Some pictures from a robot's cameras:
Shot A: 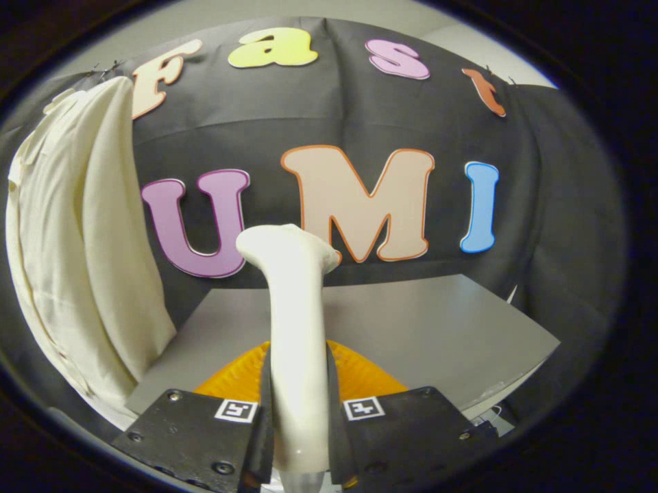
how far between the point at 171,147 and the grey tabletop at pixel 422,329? The distance is about 64.4 centimeters.
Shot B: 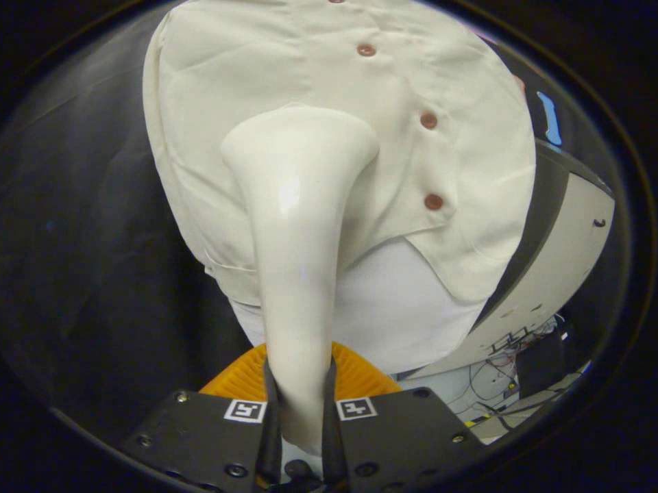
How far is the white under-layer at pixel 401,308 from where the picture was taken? Looks like 24.5 centimeters.
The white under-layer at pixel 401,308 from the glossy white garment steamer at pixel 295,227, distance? Around 20.4 centimeters.
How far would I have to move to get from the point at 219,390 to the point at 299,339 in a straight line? I get 4.7 centimeters.
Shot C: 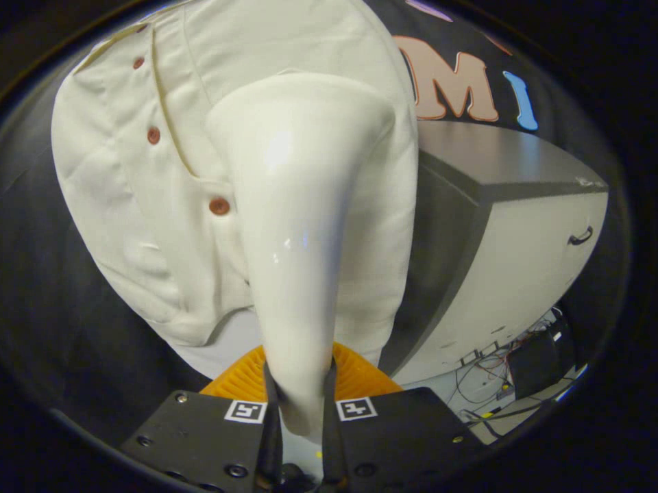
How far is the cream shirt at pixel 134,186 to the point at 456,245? Estimated: 26.5 centimeters.
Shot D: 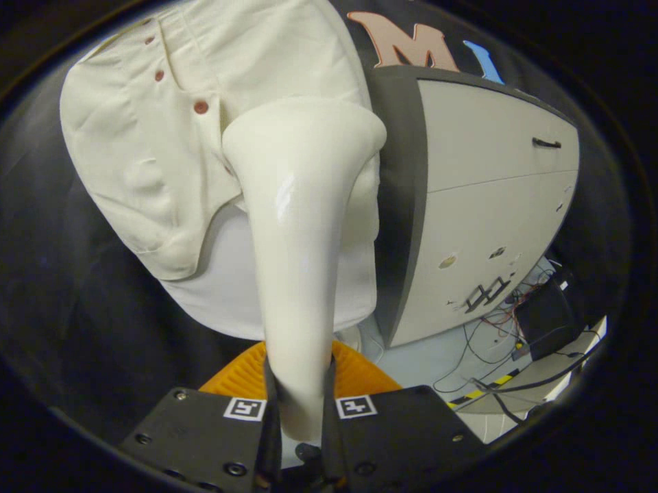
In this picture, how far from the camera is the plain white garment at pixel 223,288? 30.0 centimeters.
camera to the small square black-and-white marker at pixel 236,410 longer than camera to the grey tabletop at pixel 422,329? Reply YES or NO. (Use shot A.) NO.
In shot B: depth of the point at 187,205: Somewhere near 17.8 centimeters.
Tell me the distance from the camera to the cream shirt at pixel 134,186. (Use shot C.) About 12.5 centimeters from the camera.
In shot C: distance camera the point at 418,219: It's roughly 19.0 centimeters from the lens.
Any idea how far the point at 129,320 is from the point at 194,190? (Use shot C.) Looks like 45.8 centimeters.
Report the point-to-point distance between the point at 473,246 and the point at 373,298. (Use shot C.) Looks like 9.7 centimeters.
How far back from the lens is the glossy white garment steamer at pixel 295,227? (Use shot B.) 9.1 centimeters from the camera.
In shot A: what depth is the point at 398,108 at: About 43.1 centimeters.
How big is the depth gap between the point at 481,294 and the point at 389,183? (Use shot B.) That's about 5.0 centimeters.
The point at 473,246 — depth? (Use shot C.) Close to 15.2 centimeters.
